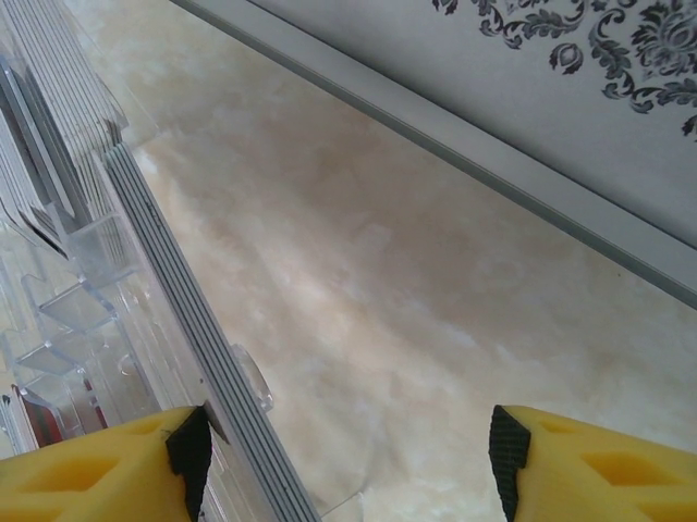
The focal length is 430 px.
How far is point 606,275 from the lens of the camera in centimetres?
19.2

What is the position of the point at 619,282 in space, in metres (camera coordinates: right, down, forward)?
(0.121, 0.007, 0.190)

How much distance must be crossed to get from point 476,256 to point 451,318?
0.032m

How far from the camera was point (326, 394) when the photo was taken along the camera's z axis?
182 mm

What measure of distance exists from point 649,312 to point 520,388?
6.8cm

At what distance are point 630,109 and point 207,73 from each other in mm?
207

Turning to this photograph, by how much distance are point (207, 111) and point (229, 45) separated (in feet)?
0.145

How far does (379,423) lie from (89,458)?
126 mm

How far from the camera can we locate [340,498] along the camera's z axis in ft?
0.556

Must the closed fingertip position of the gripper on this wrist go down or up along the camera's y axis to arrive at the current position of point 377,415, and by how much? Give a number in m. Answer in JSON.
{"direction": "down", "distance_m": 0.027}

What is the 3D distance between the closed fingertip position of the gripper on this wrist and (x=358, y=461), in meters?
0.092

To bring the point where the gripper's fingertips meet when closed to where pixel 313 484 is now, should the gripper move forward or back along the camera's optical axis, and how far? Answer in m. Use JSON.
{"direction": "forward", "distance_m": 0.078}

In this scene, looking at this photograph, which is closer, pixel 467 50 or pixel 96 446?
pixel 96 446

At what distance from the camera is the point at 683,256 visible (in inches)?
7.84

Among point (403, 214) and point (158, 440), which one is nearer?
point (158, 440)

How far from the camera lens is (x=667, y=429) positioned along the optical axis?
0.565 feet

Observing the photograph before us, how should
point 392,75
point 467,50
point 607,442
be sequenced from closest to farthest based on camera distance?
1. point 607,442
2. point 467,50
3. point 392,75

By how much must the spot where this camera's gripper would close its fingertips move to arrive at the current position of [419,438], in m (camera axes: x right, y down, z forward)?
(0.029, 0.036, 0.082)

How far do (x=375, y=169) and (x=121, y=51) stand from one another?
162 millimetres

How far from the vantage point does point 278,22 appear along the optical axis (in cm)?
24.6

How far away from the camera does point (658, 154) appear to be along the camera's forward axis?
18.5 centimetres

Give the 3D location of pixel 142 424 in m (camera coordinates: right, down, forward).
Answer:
(-0.039, 0.030, 0.081)

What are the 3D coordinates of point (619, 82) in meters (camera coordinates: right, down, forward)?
(0.110, -0.075, 0.172)

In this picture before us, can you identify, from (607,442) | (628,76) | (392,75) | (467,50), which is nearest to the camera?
(607,442)

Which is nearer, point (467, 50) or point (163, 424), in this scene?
point (163, 424)

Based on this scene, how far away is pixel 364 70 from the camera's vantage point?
23.9 cm

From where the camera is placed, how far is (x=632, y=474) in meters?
0.069
